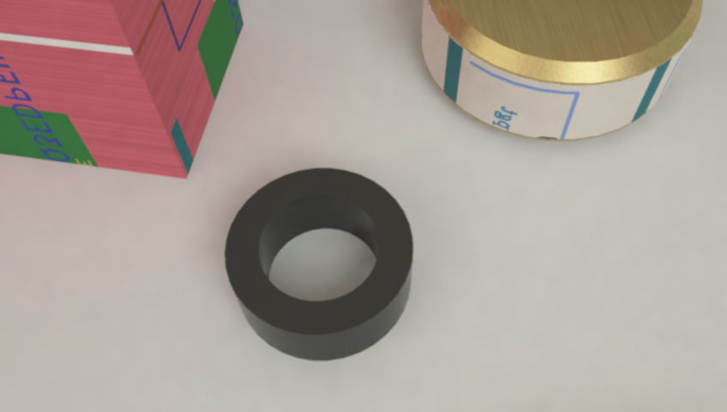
Q1. Now find how far pixel (551, 80) is from pixel (87, 106). Answer in mm. Tell me briefly.
A1. About 131 mm apart.

Q2. Tell me how far it is between pixel (109, 33) and pixel (496, 101). Answer in mm. Tell me briefly.
A2. Roughly 111 mm in a straight line.

Q3. What distance separates pixel (350, 344) from the camera in mm? Tell me briefly.
A3. Around 184 mm.

Q4. Which one is more in the foreground, pixel (551, 80) or pixel (109, 33)? Tell me briefly.
A4. Looks like pixel (109, 33).

Q5. Is the camera more than 95 mm away from pixel (639, 85)?
A5. Yes

Q6. how far is pixel (639, 85) from pixel (350, 344) in real life
Answer in mm. Tell me briefly.
A6. The distance is about 112 mm.

Q7. How far into the scene is pixel (87, 106), counting from the camera in mm? Tell me briefly.
A7. I'd say 198 mm.

Q8. How far does pixel (345, 280) lie from the point of view of this shot in mm? Tell me briefly.
A8. The camera is 203 mm from pixel (345, 280).

